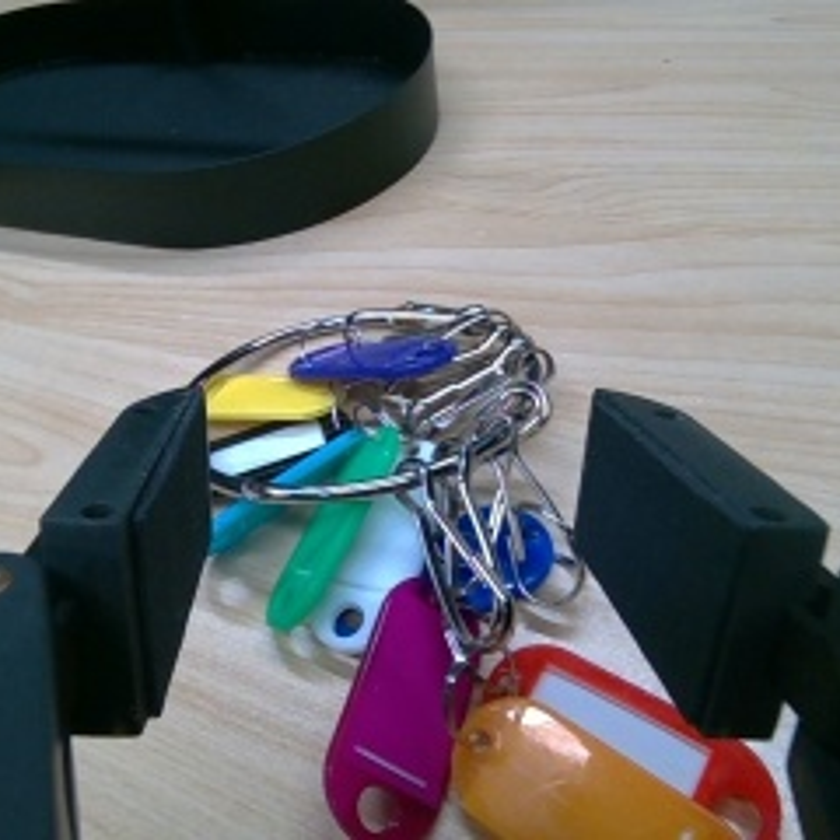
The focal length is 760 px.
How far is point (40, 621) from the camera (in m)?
0.062
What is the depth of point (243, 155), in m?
0.304
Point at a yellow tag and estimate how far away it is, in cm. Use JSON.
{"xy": [544, 782], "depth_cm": 11.6}
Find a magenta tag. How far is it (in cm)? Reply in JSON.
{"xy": [390, 743], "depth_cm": 12.4}
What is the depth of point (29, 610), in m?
0.063
